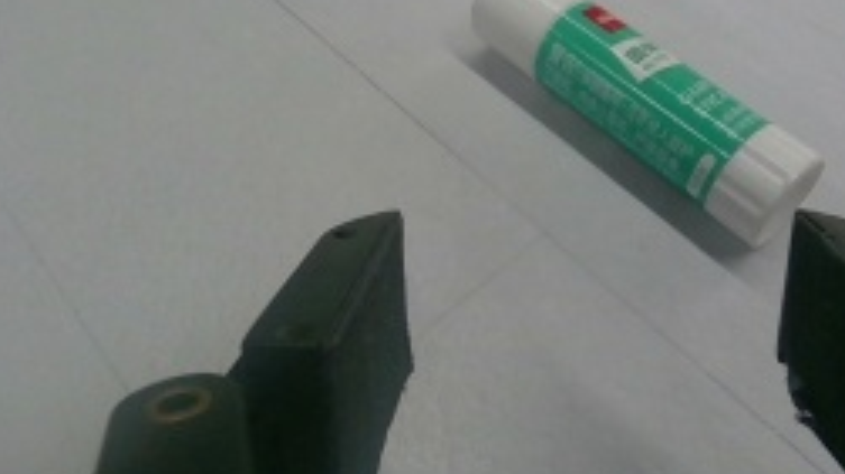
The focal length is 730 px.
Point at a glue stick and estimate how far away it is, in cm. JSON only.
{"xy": [728, 156], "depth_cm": 16.1}
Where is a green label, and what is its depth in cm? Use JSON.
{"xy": [614, 75], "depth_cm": 17.4}
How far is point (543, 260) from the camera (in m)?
0.173
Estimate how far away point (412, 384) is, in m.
0.156
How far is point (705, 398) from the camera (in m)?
0.155
